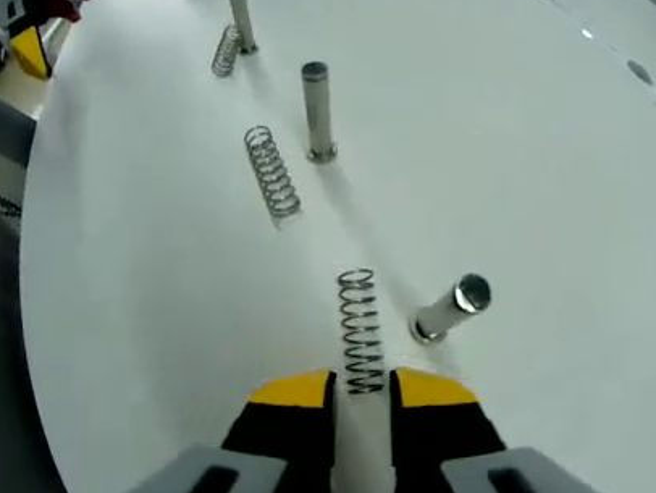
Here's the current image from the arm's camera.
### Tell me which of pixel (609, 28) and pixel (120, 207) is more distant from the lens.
pixel (609, 28)

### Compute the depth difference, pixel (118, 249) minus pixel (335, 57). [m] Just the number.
-0.052

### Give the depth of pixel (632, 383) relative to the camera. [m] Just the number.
0.116

